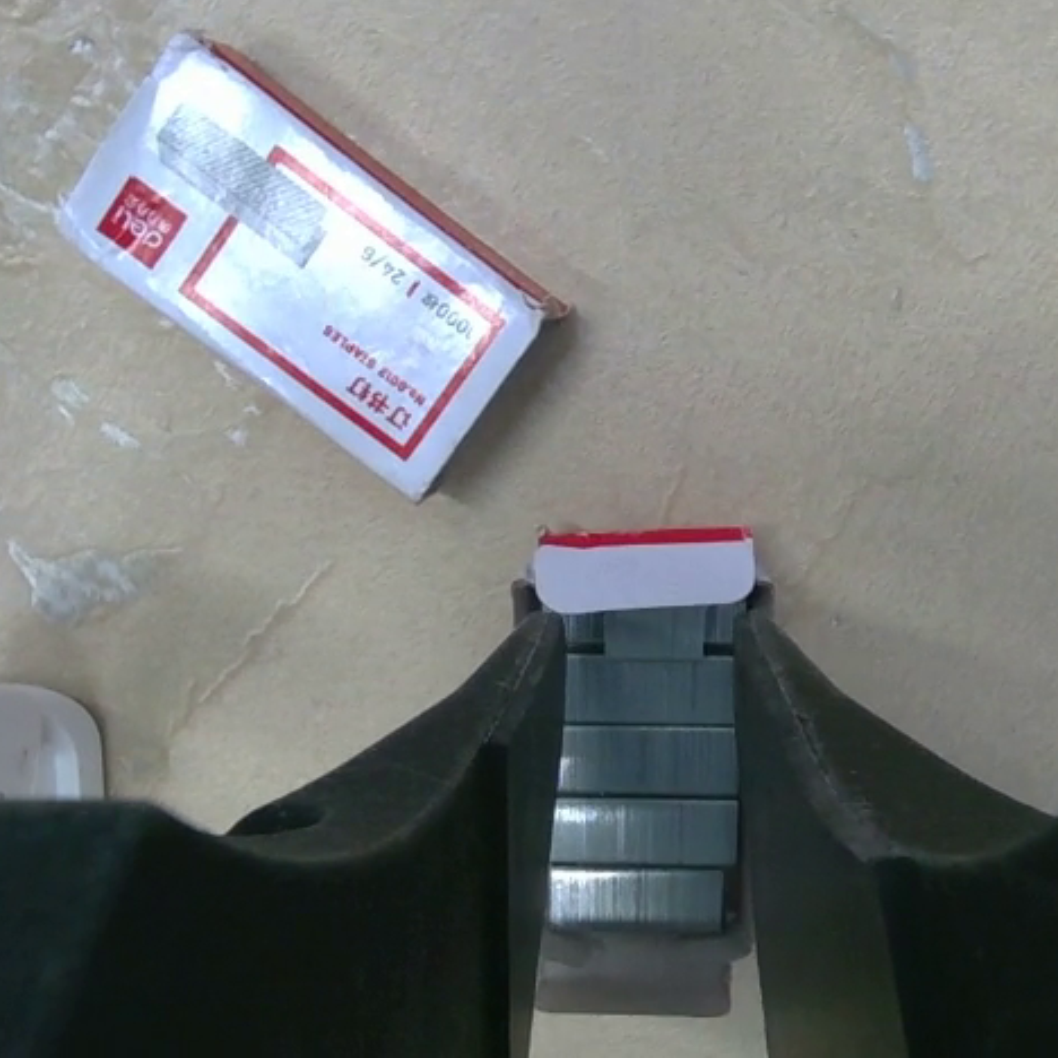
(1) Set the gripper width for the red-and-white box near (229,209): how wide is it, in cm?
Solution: 3.7 cm
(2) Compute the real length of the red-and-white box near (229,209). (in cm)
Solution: 6.7 cm
